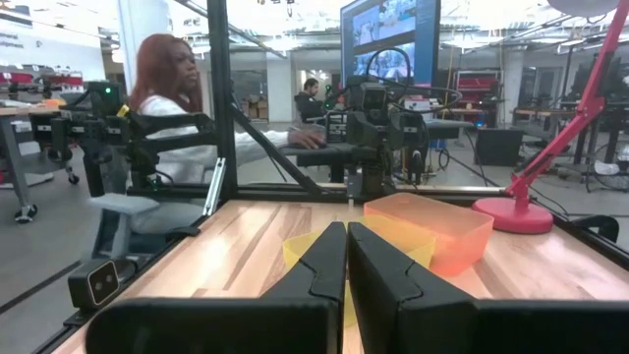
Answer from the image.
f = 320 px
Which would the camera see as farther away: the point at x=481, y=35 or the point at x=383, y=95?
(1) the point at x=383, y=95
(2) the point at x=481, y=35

2

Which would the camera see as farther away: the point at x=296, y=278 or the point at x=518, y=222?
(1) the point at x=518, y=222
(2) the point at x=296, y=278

1

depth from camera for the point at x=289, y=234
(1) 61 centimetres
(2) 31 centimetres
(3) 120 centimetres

1

